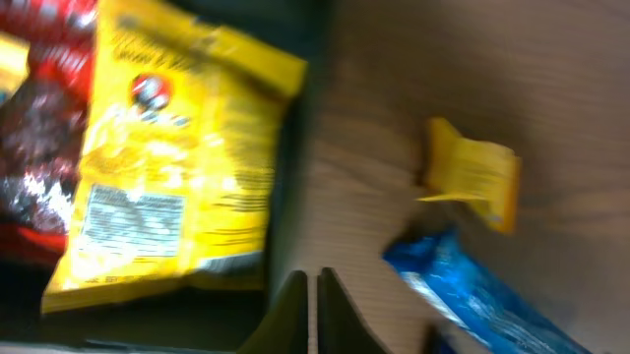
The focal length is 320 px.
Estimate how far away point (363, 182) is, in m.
0.233
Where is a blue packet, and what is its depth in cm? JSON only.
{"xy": [460, 288], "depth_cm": 20.1}
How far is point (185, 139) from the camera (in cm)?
15.7
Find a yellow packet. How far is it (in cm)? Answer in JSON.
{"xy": [195, 85], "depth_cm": 15.9}
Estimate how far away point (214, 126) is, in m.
0.161
